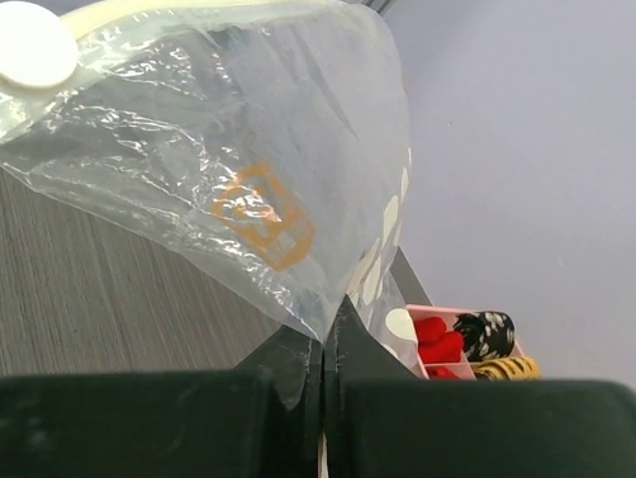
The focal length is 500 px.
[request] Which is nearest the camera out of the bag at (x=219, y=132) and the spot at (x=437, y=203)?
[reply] The bag at (x=219, y=132), it seems.
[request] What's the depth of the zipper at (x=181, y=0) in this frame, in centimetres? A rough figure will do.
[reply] 12 centimetres from the camera.
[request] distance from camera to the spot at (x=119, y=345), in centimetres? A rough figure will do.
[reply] 39 centimetres, roughly.
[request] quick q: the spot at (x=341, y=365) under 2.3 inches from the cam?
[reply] No
